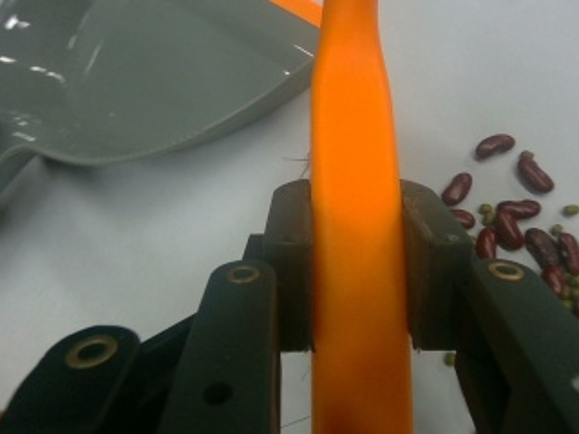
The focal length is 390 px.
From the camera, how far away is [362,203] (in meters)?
0.09

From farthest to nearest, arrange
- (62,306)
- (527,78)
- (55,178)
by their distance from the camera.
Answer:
(55,178)
(62,306)
(527,78)

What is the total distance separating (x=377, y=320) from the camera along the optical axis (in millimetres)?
84

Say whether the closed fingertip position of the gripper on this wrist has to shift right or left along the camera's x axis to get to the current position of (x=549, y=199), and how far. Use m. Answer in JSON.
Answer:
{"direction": "right", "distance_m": 0.089}

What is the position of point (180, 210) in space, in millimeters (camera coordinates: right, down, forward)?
(-52, -3, 194)

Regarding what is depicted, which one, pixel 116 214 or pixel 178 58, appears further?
pixel 178 58

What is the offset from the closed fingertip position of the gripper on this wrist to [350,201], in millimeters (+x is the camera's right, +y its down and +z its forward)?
(-4, -10, -24)

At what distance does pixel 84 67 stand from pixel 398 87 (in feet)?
0.60

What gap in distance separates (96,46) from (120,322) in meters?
0.16

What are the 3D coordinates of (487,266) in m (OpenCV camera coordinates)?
(0.038, 0.009, 0.072)

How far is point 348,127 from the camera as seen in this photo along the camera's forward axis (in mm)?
88

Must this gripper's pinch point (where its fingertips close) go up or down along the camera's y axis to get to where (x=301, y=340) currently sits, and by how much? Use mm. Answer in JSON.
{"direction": "down", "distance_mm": 18}

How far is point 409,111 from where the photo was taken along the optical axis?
181 millimetres

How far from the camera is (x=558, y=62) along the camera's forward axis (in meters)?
0.17

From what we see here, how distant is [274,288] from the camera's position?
0.07 metres

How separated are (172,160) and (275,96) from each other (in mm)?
64

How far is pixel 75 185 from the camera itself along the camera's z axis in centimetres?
21.4

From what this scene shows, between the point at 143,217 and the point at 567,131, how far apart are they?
198mm

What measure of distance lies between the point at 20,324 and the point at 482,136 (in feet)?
0.76

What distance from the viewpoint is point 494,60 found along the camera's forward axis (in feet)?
0.59

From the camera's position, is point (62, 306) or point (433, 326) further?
point (62, 306)

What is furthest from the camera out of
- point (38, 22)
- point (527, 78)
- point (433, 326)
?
point (38, 22)

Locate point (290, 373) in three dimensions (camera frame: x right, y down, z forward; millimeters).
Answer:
(1, 63, 157)

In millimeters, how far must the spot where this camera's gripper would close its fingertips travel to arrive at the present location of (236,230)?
84

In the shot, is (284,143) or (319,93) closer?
(319,93)

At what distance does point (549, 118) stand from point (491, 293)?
0.460 ft

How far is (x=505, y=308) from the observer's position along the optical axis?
60 mm
